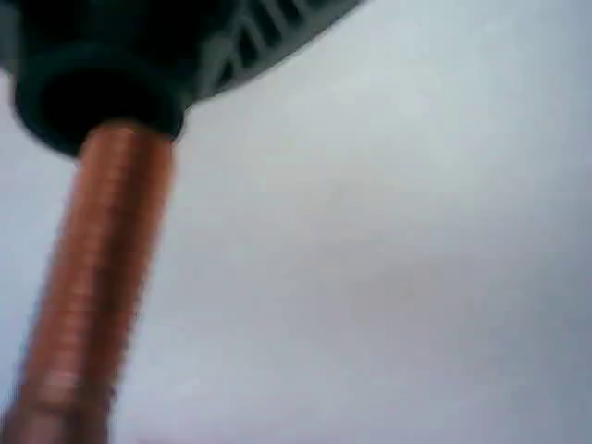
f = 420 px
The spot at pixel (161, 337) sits 9 in from the camera.
